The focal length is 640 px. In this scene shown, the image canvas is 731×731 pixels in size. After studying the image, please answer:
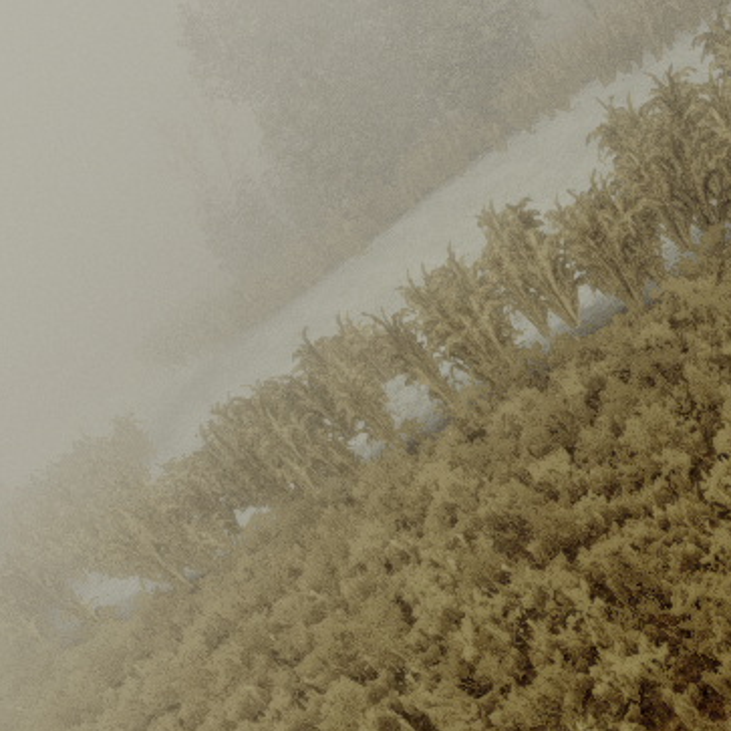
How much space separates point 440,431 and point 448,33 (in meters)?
20.9

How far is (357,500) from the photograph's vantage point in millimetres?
10189

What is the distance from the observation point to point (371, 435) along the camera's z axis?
35.7ft

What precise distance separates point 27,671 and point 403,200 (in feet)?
67.0

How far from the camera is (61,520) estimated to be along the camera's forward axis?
1831 cm

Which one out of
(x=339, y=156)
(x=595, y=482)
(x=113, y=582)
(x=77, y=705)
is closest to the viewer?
(x=595, y=482)

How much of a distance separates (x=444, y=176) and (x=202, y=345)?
14570 millimetres

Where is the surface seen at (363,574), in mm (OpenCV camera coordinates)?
(3, 2655, 7995)

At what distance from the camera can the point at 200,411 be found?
25.5 m

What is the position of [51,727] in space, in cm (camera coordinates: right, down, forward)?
(-506, 596, 1082)

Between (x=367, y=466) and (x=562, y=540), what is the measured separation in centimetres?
383

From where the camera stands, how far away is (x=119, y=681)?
1161 centimetres

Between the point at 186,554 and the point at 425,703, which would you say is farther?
the point at 186,554

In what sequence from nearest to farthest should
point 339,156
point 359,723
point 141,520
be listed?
point 359,723
point 141,520
point 339,156

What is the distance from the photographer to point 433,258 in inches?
780

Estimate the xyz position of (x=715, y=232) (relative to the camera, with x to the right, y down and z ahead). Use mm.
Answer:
(4649, -1750, 8158)

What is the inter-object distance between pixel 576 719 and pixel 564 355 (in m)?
4.89

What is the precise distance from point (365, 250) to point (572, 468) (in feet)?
72.0

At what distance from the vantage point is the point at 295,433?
12.1m

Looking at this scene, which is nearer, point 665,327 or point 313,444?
point 665,327

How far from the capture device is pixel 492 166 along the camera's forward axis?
23.8 metres

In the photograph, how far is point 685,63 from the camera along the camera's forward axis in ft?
56.4
